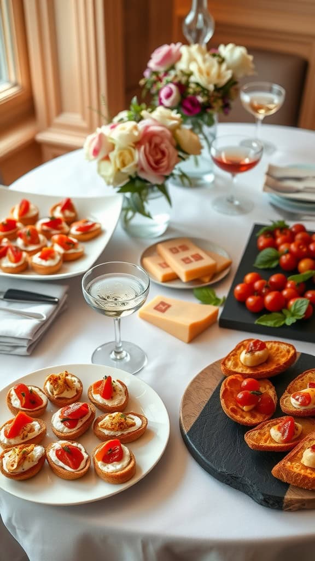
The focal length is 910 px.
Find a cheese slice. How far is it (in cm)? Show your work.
Pixel: (179, 316)
Edges: (139, 310), (215, 321)
Size in the image = √((215 - 139)² + (321 - 310)²) = 77 px
Actual size ≈ 11.0 cm
Depth = focal length · actual size / size in the image = 910 · 11.0 / 77 = 130.0 cm
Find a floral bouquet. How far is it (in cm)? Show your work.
Pixel: (141, 153)
Edges: (109, 184), (179, 115)
Size in the image = √((179 - 109)² + (184 - 115)²) = 98 px
Actual size ≈ 15.3 cm
Depth = focal length · actual size / size in the image = 910 · 15.3 / 98 = 142.1 cm
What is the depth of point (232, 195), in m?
1.614
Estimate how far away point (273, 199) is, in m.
1.610
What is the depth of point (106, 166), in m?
1.409
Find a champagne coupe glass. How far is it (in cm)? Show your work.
Pixel: (116, 304)
Edges: (113, 261), (123, 370)
Size in the image = √((123 - 113)² + (370 - 261)²) = 109 px
Actual size ≈ 14.6 cm
Depth = focal length · actual size / size in the image = 910 · 14.6 / 109 = 121.9 cm
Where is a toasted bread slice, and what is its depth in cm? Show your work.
Pixel: (265, 368)
Edges: (221, 366), (296, 355)
Size in the image = √((296 - 221)² + (366 - 355)²) = 76 px
Actual size ≈ 10.0 cm
Depth = focal length · actual size / size in the image = 910 · 10.0 / 76 = 119.7 cm
